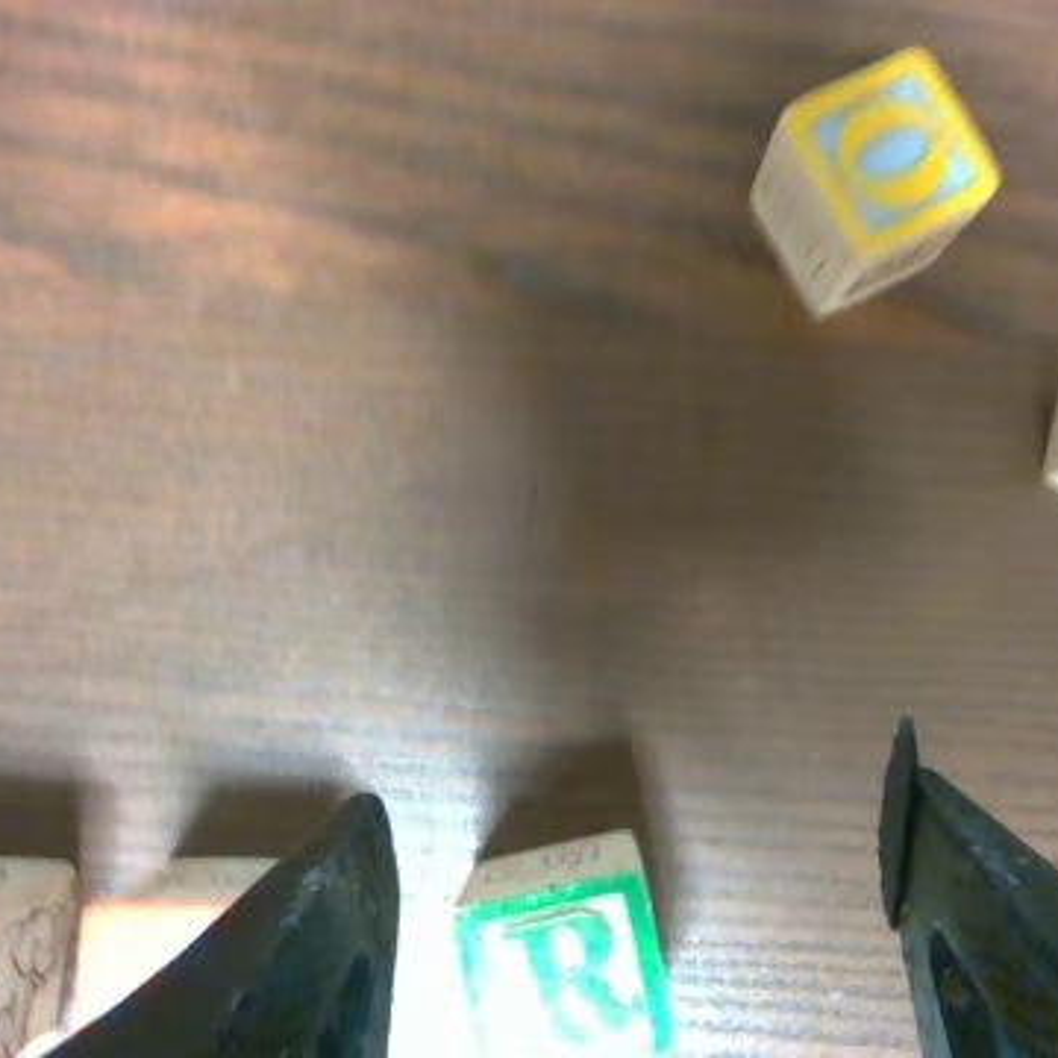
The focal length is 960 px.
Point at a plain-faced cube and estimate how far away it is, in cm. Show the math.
Location: (556, 927)
Endpoints: (464, 977), (657, 938)
Apparent size = sqrt((657 - 464)^2 + (977 - 938)^2) = 197 px
True size: about 2.9 cm
Depth = focal length * true size / apparent size = 960 * 2.9 / 197 = 14.1 cm
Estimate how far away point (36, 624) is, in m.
0.174
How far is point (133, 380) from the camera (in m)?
0.181
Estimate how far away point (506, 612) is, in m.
0.179
